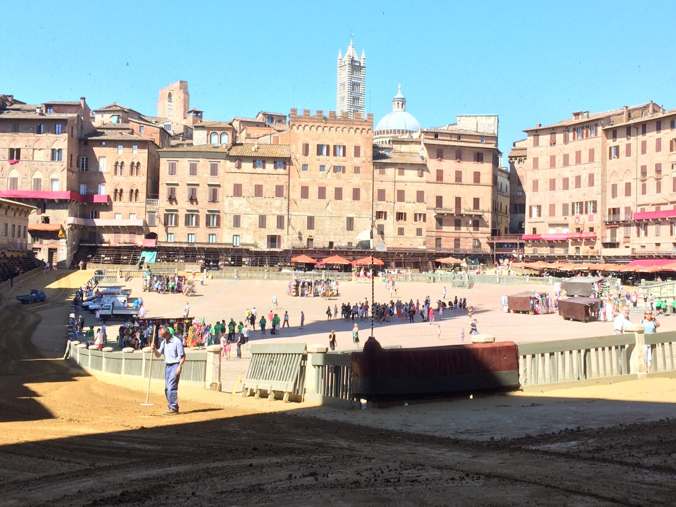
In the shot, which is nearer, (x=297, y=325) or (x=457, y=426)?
(x=457, y=426)

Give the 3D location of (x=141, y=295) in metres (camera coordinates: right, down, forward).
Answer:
(-14.40, 3.04, 56.95)

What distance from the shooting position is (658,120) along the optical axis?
233ft

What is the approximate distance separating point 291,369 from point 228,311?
3623 centimetres

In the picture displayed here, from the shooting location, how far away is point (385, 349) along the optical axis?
43.2 ft

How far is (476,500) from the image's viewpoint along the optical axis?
6999mm

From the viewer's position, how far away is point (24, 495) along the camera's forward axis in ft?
25.9

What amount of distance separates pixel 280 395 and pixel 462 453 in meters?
6.39

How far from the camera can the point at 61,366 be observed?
28581mm

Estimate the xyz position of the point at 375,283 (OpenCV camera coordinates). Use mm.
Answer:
(3096, 2499, 62579)

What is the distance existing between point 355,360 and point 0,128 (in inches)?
3053

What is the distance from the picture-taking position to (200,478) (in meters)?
8.29

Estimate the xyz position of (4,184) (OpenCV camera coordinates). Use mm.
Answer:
(-34138, -7128, 80325)

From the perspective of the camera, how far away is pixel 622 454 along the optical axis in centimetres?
868

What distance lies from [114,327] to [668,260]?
152ft

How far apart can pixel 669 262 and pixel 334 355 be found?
5576cm

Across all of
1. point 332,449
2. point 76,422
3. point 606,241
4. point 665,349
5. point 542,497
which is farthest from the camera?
point 606,241

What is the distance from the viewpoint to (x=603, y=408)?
468 inches

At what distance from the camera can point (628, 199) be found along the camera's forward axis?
7426cm

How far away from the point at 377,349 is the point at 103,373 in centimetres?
1497

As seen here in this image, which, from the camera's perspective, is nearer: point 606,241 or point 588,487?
point 588,487

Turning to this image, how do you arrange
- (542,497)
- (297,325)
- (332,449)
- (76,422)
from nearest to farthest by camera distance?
(542,497) → (332,449) → (76,422) → (297,325)

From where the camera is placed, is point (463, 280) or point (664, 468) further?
point (463, 280)
